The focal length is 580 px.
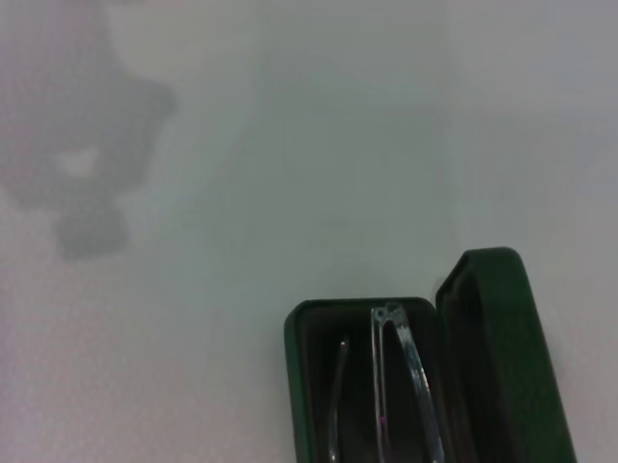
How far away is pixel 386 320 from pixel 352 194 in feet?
0.215

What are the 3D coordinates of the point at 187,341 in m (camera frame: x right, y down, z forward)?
(-0.052, 0.044, 0.238)

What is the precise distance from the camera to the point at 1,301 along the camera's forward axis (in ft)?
0.743

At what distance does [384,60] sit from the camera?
1.027 ft

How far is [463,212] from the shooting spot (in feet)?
0.959

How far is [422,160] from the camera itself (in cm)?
29.7

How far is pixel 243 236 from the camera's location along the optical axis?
0.259 metres

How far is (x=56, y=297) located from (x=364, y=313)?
0.124 m

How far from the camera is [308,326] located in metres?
0.242

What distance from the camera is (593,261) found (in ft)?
1.000

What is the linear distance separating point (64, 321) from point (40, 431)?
41 mm

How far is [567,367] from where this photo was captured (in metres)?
0.281

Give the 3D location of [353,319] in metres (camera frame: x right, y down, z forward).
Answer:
(0.016, 0.037, 0.246)

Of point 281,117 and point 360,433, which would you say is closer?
point 360,433

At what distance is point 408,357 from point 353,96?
13.5cm

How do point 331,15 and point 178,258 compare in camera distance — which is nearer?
point 178,258

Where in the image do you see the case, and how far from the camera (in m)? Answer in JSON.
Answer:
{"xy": [449, 386], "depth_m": 0.240}
